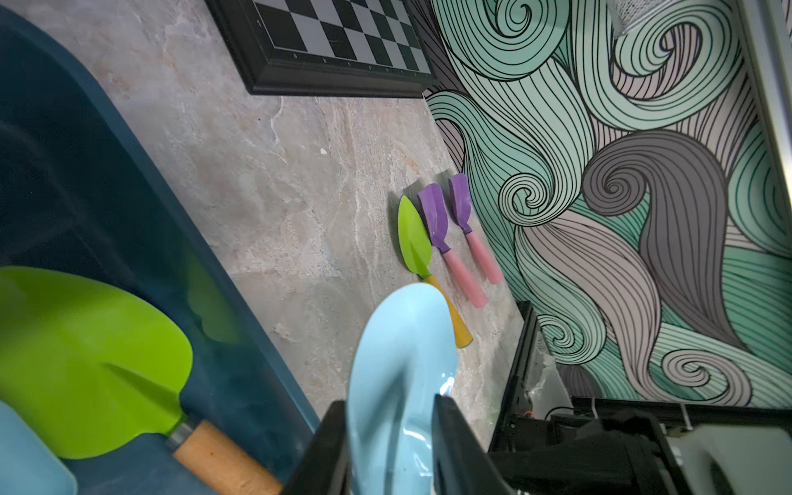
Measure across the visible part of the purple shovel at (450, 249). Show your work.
True size ≈ 19.6 cm
Edges: (424, 188), (475, 307)
Size in pixels = sqrt((475 - 424)^2 + (307 - 188)^2) = 129 px
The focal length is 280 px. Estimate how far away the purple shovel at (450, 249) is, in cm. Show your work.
Depth = focal length * true size / size in pixels = 280 * 19.6 / 129 = 42.5 cm
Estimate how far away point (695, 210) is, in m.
0.46
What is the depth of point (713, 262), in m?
0.47
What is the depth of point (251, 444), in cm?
19.4
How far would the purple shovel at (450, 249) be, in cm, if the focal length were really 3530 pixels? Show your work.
Depth = focal length * true size / size in pixels = 3530 * 19.6 / 129 = 536.3 cm
